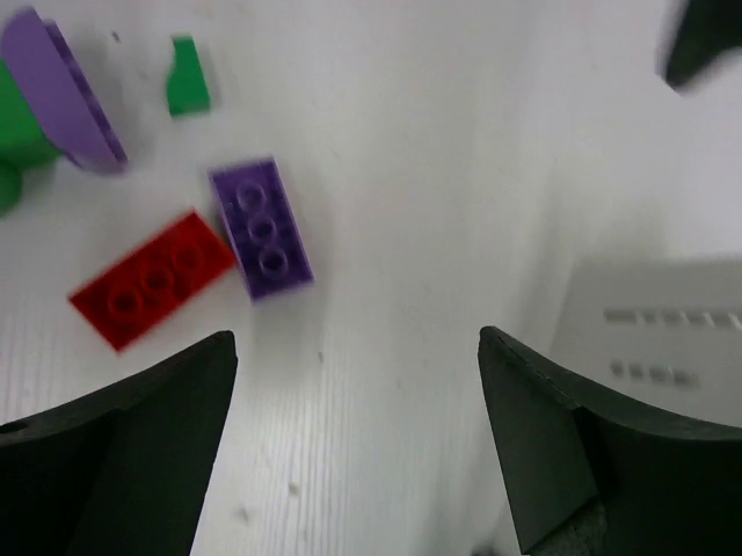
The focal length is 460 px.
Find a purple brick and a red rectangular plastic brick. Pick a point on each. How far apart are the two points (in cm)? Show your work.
Purple brick: pixel (256, 211), depth: about 21.9 cm
Red rectangular plastic brick: pixel (160, 275), depth: about 20.2 cm
Difference in the image plane: about 4.9 cm
Depth difference = 21.9 - 20.2 = 1.7 cm
Distance = sqrt(difference in the image plane^2 + depth difference^2) = sqrt(4.9^2 + 1.7^2) = 5.2 cm
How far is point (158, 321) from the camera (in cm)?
19.9
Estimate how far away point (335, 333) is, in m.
0.25
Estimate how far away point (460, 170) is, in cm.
28.2
